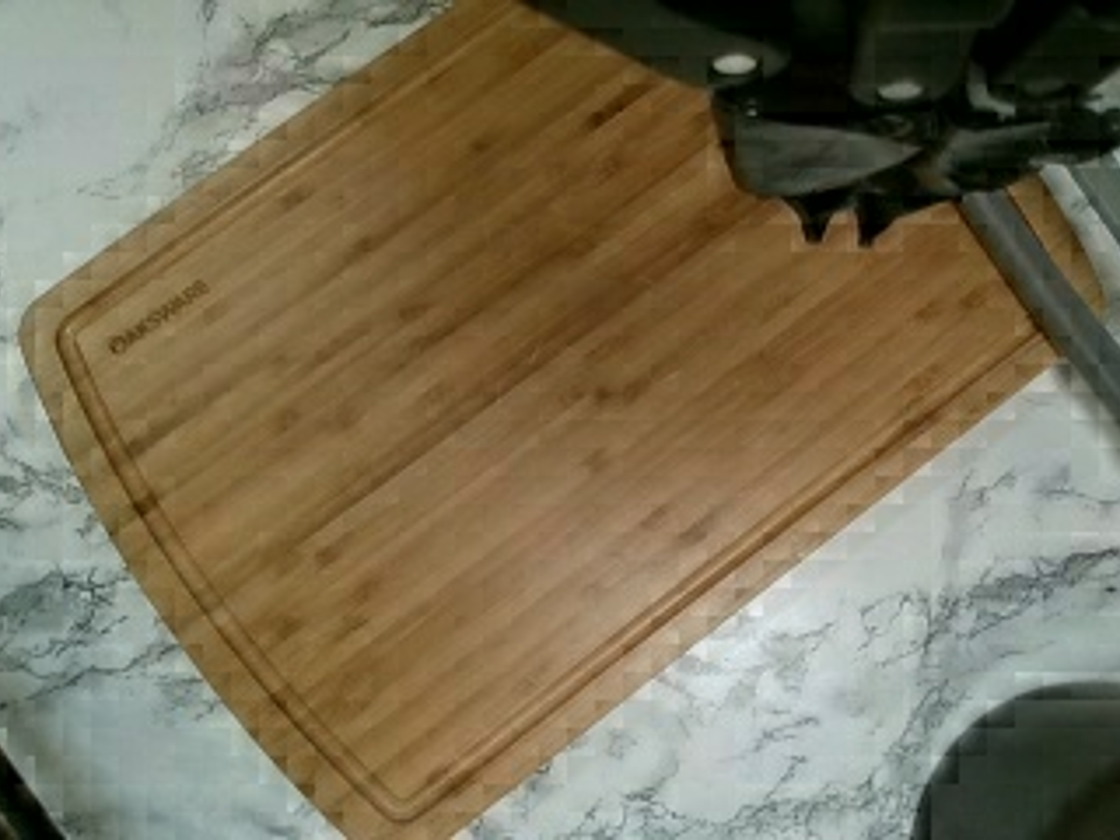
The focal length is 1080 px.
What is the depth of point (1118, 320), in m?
0.50
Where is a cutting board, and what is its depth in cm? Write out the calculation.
Location: (505, 404)
Edge pixels: (312, 107), (717, 620)
Apparent size = sqrt((717 - 312)^2 + (620 - 107)^2) = 654 px
Actual size: about 29.3 cm
Depth = focal length * actual size / apparent size = 1080 * 29.3 / 654 = 48.4 cm
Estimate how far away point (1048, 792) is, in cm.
37.2
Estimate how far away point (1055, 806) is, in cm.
36.1
